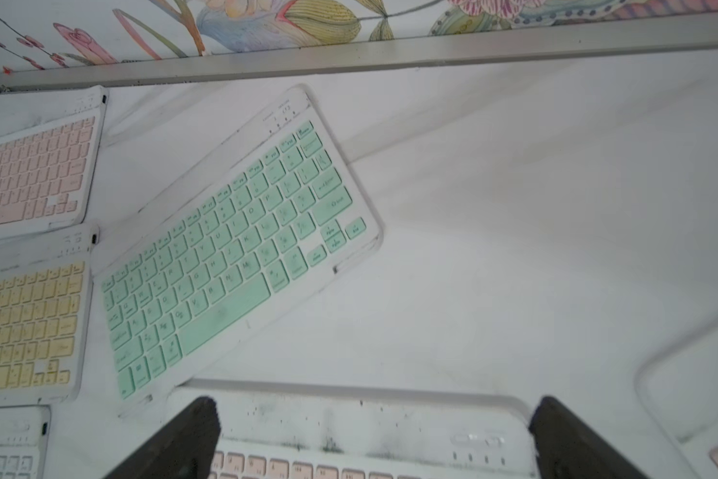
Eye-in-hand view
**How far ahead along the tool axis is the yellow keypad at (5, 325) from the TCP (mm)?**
184

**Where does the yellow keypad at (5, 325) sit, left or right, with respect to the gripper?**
left

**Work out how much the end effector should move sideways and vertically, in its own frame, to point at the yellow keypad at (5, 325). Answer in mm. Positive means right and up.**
-368, -131

